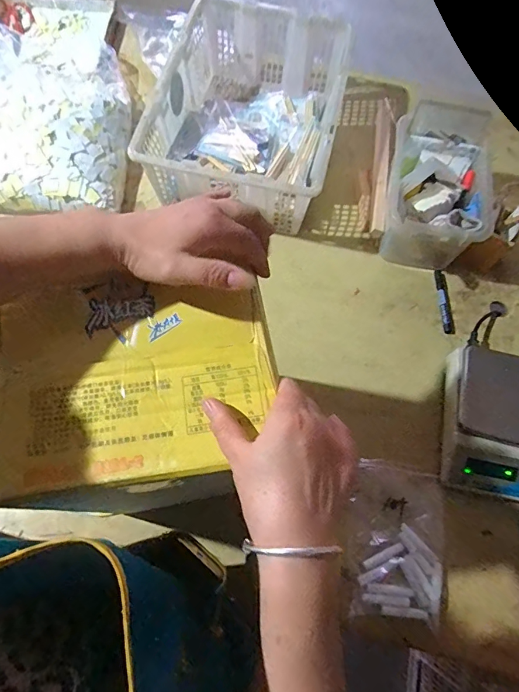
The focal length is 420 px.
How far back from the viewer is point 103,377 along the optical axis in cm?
35.7

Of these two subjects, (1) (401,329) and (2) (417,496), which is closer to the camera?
(2) (417,496)

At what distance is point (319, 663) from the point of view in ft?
0.854

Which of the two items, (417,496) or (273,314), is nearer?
(417,496)

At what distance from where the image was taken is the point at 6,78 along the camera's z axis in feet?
2.880

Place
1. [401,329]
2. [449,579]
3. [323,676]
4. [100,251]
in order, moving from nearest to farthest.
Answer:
[323,676] → [100,251] → [449,579] → [401,329]

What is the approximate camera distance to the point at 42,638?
23.8 cm

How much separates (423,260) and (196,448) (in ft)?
2.244

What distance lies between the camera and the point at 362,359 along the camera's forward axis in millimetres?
793

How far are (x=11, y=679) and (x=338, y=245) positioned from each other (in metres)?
0.830

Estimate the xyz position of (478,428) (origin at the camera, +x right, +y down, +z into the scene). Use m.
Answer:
(0.352, 0.133, 0.671)

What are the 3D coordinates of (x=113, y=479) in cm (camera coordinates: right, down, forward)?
(-11.2, 10.2, 32.1)

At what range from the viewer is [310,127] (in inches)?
36.59

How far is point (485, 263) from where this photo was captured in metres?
0.832

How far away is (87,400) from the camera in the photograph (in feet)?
1.141

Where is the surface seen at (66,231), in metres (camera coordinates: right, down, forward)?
(-0.156, -0.092, 0.338)

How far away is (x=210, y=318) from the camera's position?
15.06 inches

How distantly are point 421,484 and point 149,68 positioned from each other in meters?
1.130

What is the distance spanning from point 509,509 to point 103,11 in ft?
4.710

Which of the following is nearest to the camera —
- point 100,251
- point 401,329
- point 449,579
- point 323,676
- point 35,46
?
point 323,676

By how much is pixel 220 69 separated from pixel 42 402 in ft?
3.278

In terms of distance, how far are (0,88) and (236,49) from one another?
51.8cm

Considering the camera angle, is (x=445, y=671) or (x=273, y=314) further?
(x=445, y=671)
